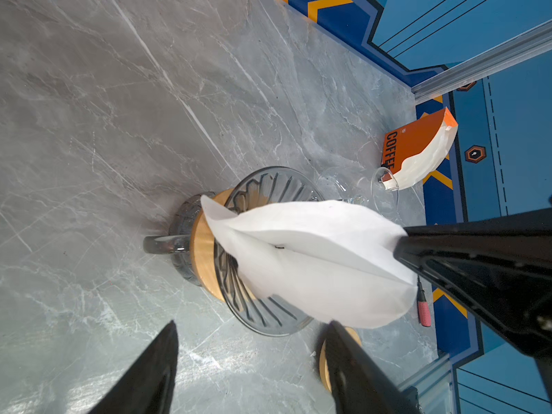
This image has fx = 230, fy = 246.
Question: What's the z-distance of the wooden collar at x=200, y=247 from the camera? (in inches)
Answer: approx. 7.3 inches

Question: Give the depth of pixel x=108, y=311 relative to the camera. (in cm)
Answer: approx. 22.8 centimetres

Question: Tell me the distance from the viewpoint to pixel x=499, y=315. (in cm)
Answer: approx. 13.7 centimetres

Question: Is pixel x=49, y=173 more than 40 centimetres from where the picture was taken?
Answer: nope

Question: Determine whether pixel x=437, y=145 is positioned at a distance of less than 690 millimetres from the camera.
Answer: yep

